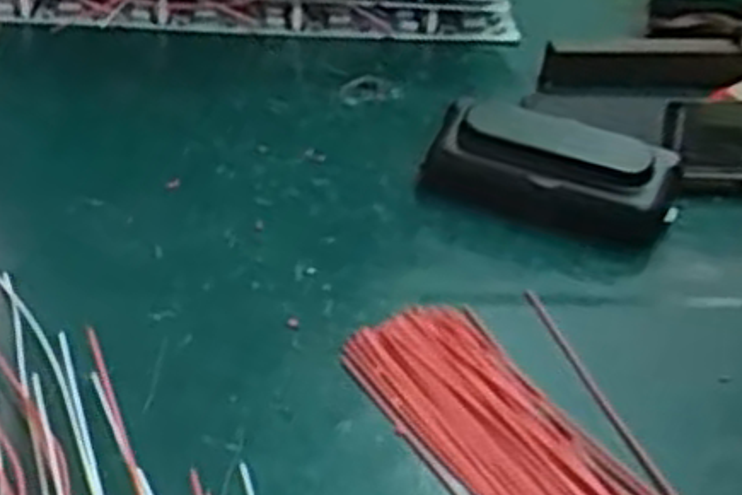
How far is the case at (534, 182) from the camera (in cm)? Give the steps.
Edge pixels: (430, 143), (678, 210)
Physical size ~ 11.3 cm
Size in the image = sqrt((678 - 430)**2 + (210 - 143)**2) = 257 px
Focal length ~ 1120 px
Distance = focal length * physical size / size in the image = 1120 * 11.3 / 257 = 49.2 cm
